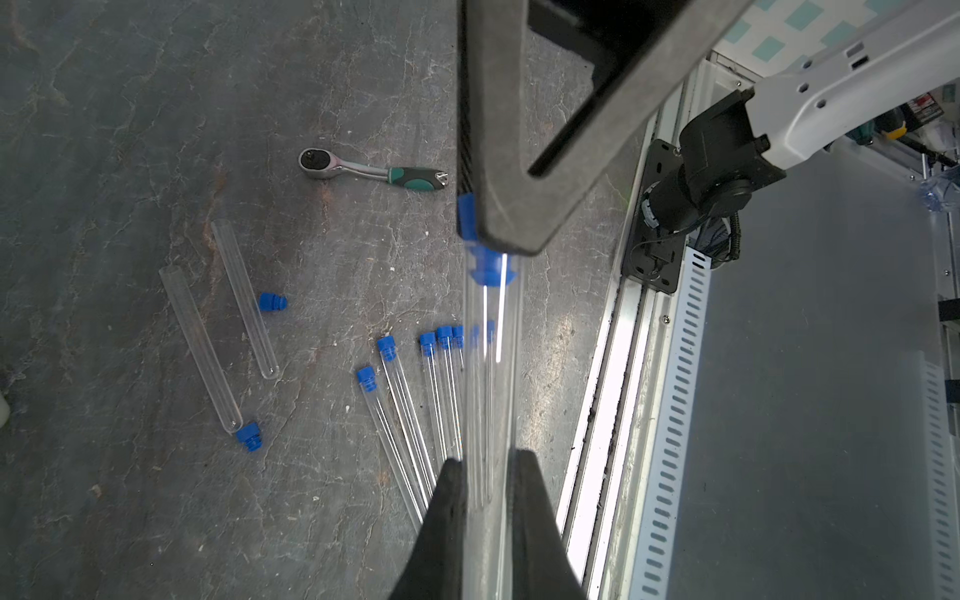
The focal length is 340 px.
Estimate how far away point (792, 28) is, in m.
0.487
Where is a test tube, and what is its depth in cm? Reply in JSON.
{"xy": [221, 228], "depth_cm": 31.6}
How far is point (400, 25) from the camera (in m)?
0.428
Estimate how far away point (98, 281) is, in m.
0.294
